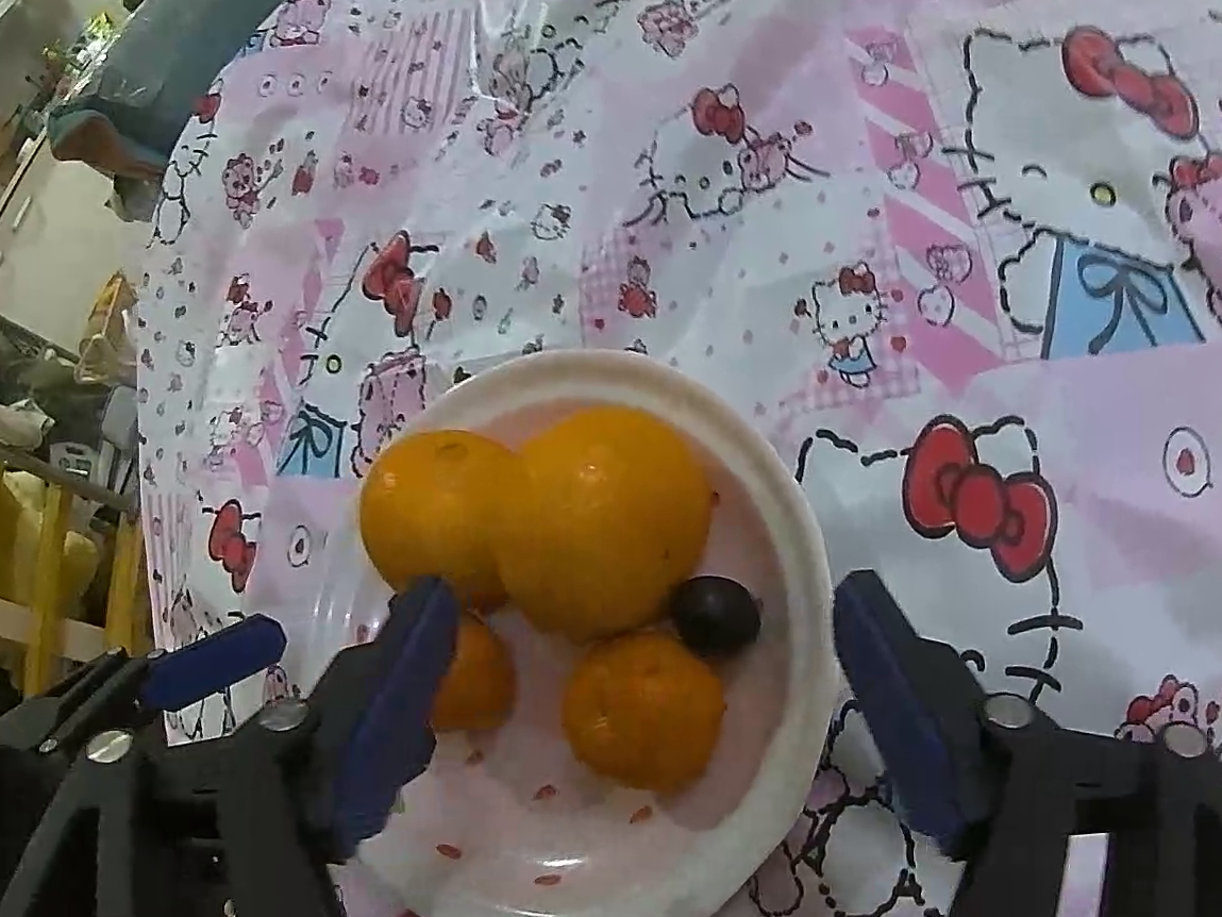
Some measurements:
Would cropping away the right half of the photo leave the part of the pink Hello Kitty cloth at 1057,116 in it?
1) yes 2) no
2
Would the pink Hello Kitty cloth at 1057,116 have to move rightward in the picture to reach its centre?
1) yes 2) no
2
